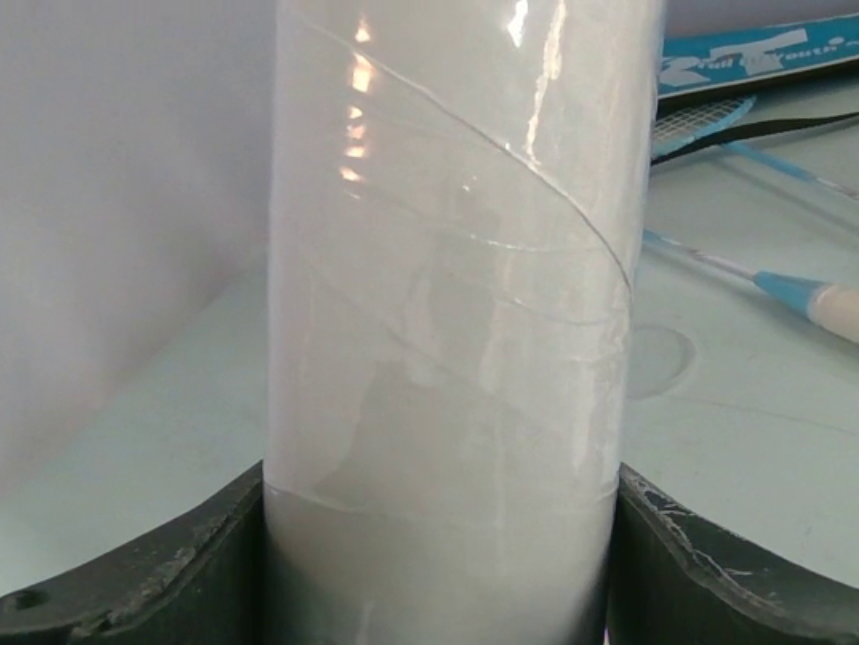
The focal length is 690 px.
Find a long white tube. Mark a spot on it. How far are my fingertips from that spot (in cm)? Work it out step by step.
Where the fingertips would meet: pixel (446, 468), depth ≈ 14.9 cm
Long white tube: pixel (464, 111), depth ≈ 8.2 cm
Ahead = object depth - fingertip depth = 8.2 - 14.9 = -6.7 cm
Right of the fingertips ≈ 0.3 cm
Down from the fingertips ≈ -5.1 cm
Distance = √(ahead² + right² + down²) = √((-6.7)² + 0.3² + (-5.1)²) = 8.4 cm
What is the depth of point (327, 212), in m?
0.088
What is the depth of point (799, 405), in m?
0.365
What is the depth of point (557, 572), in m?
0.099
